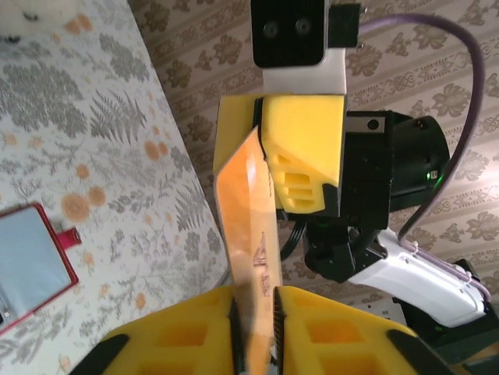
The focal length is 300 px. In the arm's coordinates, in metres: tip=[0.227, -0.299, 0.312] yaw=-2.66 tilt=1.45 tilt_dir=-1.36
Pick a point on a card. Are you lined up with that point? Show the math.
Card: at (249, 226)
Going straight down, the gripper lands at: (258, 299)
Offset right in the picture ≈ -0.020 m
Offset up in the picture ≈ 0.012 m
Picture right, in the arm's axes = (cos(yaw), sin(yaw)) = (cos(-2.66), sin(-2.66)) = (-0.886, -0.463)
Picture up, in the arm's axes = (-sin(yaw), cos(yaw)) = (0.463, -0.886)
Move = offset right × picture right + offset up × picture up = -0.020 × (-0.886, -0.463) + 0.012 × (0.463, -0.886) = (0.023, -0.001) m
New position = tip + move = (0.227, -0.299) + (0.023, -0.001) = (0.250, -0.300) m
Length of the move = √(0.023² + (-0.001)²) = 0.023 m
Lined up (within 0.02 m)? 0.023 ≥ 0.02, so no
